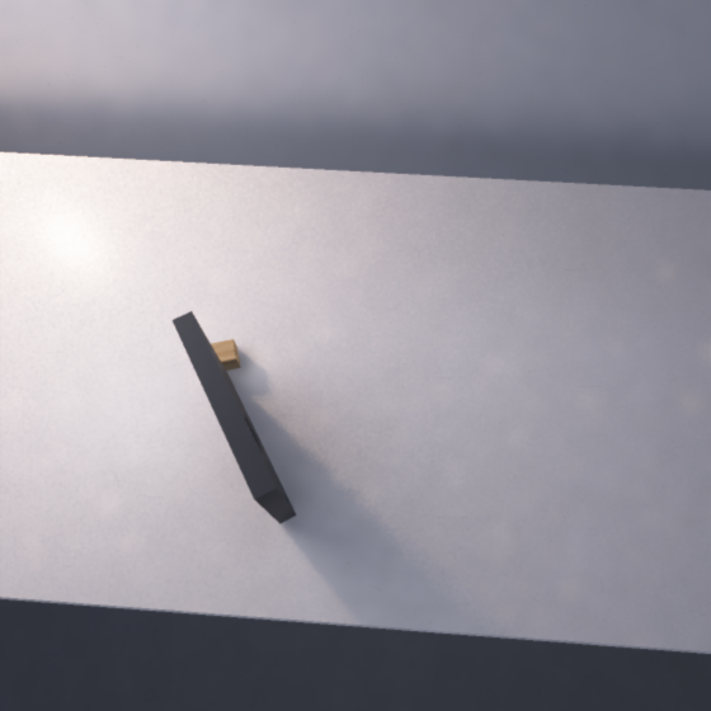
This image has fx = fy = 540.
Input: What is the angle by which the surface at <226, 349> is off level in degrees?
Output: 1 degree
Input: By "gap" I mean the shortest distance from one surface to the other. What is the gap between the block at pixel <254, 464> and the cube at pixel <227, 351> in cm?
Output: 0.7 cm
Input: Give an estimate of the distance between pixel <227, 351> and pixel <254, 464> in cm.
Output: 22.8 cm
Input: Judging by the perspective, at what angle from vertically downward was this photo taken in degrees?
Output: 24 degrees
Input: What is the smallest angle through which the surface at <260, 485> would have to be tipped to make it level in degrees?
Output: 1 degree
